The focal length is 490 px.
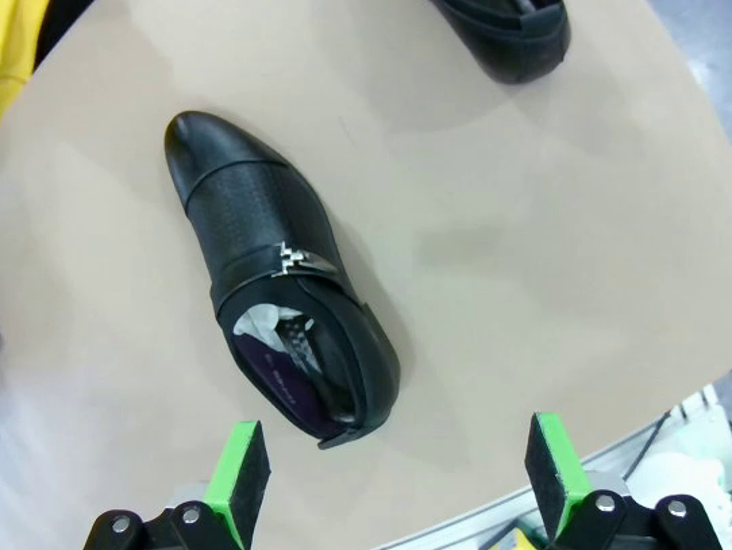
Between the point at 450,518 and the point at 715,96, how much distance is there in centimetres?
123.4

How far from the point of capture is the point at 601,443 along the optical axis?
350 millimetres

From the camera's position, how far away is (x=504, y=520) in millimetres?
524

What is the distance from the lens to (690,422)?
446mm

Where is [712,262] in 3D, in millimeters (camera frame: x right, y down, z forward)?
(262, -11, 307)

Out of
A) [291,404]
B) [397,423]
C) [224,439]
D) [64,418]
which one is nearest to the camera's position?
[291,404]

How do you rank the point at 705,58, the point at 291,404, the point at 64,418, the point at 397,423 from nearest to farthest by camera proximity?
the point at 291,404, the point at 397,423, the point at 64,418, the point at 705,58

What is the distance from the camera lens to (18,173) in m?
0.430

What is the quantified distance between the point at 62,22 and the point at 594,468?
866mm

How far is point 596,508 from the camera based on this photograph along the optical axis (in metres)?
0.085

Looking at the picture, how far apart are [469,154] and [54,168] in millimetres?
395

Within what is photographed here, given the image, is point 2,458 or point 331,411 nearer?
point 331,411

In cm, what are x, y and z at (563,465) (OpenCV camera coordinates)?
(4.6, 4.5, 10.3)

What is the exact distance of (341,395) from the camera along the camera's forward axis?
311 millimetres

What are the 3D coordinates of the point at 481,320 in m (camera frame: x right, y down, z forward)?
(0.085, 0.034, 0.355)

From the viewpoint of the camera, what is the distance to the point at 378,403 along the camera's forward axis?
31.5cm

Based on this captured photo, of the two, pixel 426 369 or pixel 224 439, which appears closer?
pixel 426 369

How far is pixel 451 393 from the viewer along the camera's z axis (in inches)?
14.54

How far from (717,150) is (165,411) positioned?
20.76 inches

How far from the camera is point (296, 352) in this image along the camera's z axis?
30.9 cm

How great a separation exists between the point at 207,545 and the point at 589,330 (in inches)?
12.72

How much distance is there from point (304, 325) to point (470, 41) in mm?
205

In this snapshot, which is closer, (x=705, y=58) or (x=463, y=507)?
(x=463, y=507)
